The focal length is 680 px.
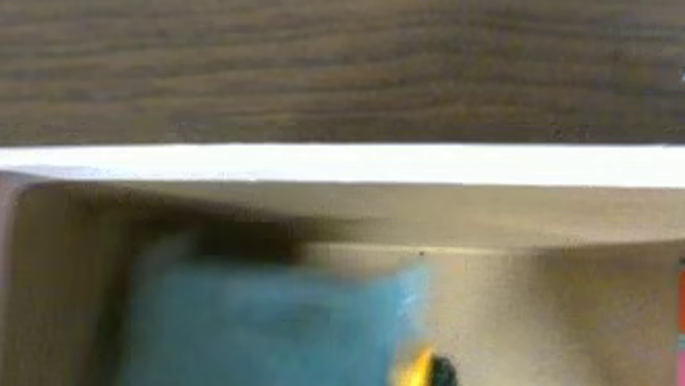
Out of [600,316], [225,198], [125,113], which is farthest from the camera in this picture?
[125,113]

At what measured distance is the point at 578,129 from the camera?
0.184 meters

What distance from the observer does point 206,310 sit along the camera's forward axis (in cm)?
11.6

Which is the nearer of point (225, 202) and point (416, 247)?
point (225, 202)

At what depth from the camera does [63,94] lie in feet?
0.655

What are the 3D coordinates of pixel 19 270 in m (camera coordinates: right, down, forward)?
(-0.049, 0.012, 0.097)

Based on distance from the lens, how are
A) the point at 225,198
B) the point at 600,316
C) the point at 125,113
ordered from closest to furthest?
the point at 225,198 < the point at 600,316 < the point at 125,113

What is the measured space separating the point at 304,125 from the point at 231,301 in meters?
0.083

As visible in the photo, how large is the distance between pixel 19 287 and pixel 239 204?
3.7 centimetres

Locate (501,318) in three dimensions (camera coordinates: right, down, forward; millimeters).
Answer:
(40, 32, 177)

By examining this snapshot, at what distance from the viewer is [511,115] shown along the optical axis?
186 mm

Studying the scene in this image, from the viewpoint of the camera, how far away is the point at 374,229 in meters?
0.144

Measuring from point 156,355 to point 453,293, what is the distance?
0.290 feet

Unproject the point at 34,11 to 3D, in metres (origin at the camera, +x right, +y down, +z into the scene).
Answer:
(-0.097, -0.058, 0.205)

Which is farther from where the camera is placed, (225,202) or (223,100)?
(223,100)

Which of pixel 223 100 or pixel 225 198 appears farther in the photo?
pixel 223 100

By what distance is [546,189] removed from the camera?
0.291 ft

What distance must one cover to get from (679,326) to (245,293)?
0.114 meters

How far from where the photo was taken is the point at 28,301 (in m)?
0.099

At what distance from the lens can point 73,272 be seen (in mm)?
108

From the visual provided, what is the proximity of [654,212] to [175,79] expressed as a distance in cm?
13.7

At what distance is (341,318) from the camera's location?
0.115 meters
